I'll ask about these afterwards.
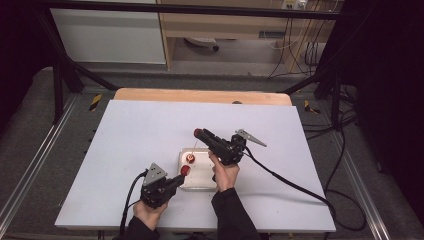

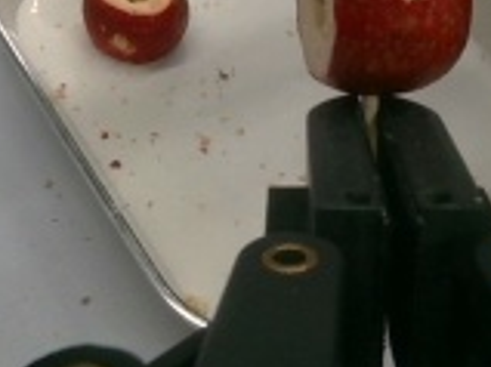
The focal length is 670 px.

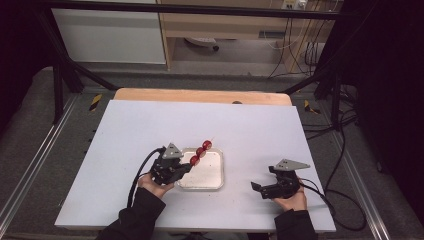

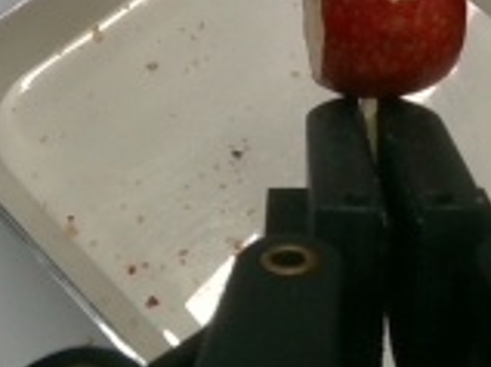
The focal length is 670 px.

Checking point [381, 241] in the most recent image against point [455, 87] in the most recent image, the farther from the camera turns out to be point [455, 87] in the most recent image.
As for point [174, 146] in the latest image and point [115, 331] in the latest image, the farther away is point [174, 146] in the latest image.
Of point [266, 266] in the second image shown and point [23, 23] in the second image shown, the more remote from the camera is point [23, 23] in the second image shown.
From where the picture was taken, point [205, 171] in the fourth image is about 18 cm away.
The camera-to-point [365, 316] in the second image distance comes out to 8 cm.
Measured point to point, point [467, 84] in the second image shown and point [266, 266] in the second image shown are 16 cm apart.
